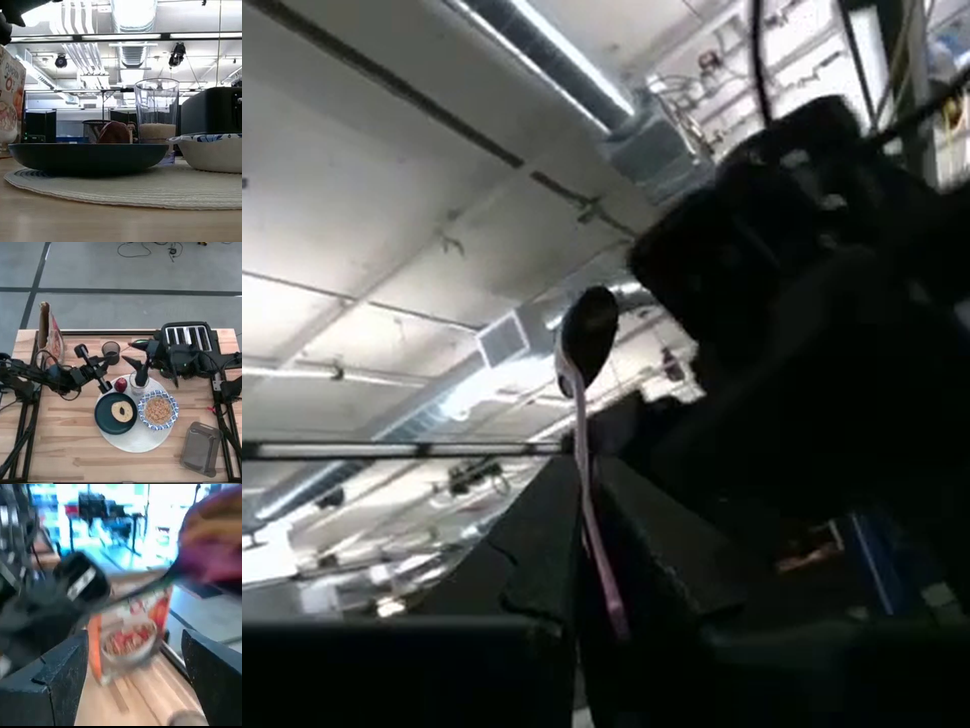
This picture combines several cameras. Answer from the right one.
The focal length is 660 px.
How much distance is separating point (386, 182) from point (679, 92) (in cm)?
123.5

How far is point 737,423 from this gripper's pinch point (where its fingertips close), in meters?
0.06

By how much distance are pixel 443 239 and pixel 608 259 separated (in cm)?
108.4

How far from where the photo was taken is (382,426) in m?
4.10

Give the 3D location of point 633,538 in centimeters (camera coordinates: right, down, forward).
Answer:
(0.3, 2.1, 7.8)

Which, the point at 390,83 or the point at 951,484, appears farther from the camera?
the point at 390,83

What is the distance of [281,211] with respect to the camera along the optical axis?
8.022ft

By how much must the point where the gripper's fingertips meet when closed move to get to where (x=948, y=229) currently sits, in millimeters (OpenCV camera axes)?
(83, -52, 54)

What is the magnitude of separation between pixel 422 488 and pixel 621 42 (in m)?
3.44

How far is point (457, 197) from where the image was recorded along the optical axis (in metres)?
2.79

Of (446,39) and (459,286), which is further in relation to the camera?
(459,286)

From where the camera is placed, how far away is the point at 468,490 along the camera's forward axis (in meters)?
4.58

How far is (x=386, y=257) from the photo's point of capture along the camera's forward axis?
296.1cm

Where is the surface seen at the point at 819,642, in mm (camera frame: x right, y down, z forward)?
(12, 16, 40)

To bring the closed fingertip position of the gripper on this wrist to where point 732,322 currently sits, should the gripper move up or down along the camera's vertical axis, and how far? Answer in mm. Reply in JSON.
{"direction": "up", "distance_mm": 34}

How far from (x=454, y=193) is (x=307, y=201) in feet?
2.01

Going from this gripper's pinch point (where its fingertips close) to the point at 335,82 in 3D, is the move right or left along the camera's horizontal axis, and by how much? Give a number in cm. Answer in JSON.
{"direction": "left", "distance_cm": 87.9}

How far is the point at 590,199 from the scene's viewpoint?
318.2 centimetres

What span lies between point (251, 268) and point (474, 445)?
6.846 ft

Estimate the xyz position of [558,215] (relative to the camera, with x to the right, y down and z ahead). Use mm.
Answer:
(-242, -723, 3199)

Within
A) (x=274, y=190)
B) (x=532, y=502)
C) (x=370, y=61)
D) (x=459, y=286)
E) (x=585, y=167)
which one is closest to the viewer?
(x=532, y=502)

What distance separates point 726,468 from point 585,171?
2.96 metres

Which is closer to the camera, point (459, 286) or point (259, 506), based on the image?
point (459, 286)

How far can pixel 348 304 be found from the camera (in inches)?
122.70

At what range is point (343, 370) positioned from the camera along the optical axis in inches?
142.70

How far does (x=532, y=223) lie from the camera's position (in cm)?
316.6

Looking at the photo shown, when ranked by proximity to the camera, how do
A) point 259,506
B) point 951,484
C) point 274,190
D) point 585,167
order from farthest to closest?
point 259,506
point 585,167
point 274,190
point 951,484
